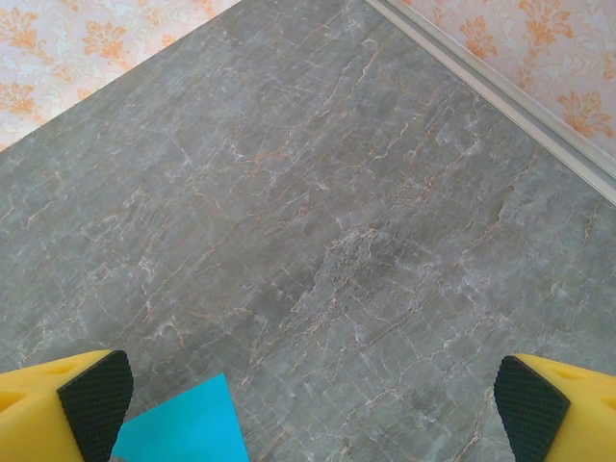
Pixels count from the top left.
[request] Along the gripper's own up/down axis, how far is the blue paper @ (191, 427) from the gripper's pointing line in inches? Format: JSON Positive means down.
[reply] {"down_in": 8}
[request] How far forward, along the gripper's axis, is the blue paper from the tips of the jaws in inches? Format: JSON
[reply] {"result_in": 5}
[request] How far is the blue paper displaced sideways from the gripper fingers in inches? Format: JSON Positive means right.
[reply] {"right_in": -4}
